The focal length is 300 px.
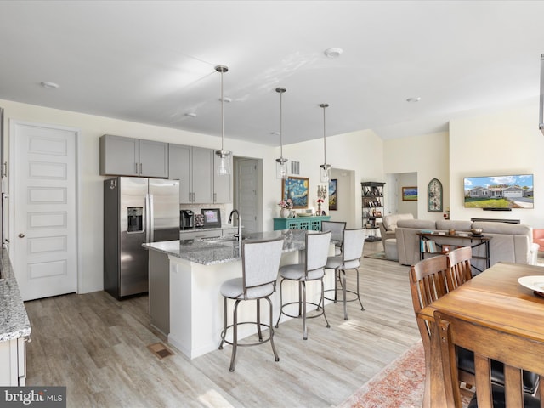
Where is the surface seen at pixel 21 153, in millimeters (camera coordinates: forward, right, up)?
(3928, -3239, 654)

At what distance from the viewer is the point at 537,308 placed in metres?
1.34

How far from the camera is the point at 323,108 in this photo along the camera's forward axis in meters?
4.23

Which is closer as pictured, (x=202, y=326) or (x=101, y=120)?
(x=202, y=326)

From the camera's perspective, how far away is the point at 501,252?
4.88m

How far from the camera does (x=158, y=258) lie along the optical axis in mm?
3053

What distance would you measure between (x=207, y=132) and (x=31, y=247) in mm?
3150

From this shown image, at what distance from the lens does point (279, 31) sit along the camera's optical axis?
231cm

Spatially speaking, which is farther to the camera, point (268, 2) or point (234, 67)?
point (234, 67)

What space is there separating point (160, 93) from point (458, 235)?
16.6 feet

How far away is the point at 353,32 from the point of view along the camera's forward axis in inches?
92.6

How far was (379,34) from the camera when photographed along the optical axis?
238cm

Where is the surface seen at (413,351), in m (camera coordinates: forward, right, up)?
(2.63, 1.23, -1.28)

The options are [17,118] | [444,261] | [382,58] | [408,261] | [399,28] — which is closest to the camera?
[444,261]

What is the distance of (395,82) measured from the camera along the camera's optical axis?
11.0 feet

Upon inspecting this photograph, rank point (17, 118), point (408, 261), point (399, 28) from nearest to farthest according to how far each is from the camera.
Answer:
1. point (399, 28)
2. point (17, 118)
3. point (408, 261)

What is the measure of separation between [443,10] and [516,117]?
7.43m

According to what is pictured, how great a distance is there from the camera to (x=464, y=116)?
8328 millimetres

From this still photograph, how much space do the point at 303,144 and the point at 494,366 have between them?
6931mm

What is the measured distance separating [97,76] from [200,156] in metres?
2.39

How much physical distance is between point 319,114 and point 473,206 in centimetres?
613

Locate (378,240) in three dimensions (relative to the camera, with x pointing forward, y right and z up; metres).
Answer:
(9.84, 3.46, -1.20)

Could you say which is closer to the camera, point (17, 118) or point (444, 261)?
point (444, 261)
